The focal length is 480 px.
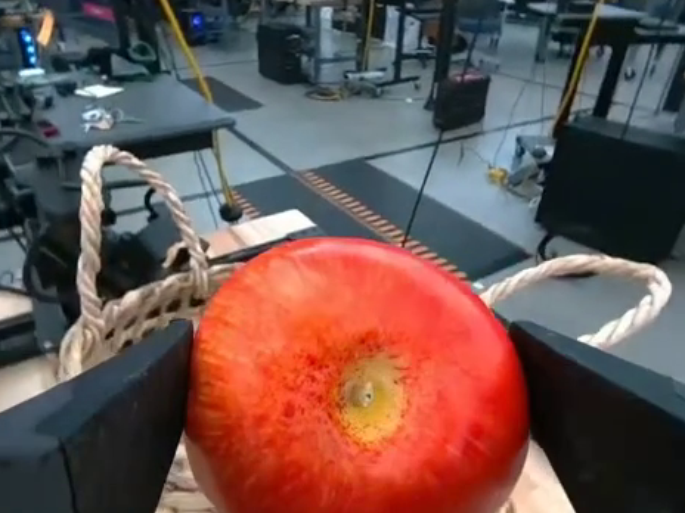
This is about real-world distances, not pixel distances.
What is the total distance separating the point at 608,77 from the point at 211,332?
329.1 centimetres

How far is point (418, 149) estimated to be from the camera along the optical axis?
146.01 inches

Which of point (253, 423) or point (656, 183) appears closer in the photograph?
point (253, 423)

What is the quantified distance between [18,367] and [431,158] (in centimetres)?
325.0

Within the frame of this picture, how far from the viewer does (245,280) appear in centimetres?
9.6

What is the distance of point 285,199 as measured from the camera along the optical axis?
2872mm

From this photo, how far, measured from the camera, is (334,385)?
3.42 inches

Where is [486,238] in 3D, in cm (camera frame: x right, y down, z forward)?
(75.5, -9.7, 256.9)

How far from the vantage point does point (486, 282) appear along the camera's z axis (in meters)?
2.219

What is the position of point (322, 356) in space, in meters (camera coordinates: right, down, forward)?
(-0.004, 0.018, 0.087)

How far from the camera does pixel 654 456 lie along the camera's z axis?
0.071 metres

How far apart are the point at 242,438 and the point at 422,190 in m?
3.026

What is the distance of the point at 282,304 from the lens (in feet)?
0.297

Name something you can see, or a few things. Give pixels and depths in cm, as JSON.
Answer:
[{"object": "red apple", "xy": [353, 379], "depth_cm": 8.8}]

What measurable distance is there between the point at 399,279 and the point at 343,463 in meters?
0.036

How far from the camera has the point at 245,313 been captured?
0.300 ft

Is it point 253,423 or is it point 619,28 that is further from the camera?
point 619,28

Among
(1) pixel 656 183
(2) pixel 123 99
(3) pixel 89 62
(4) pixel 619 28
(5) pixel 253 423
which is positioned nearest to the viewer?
(5) pixel 253 423
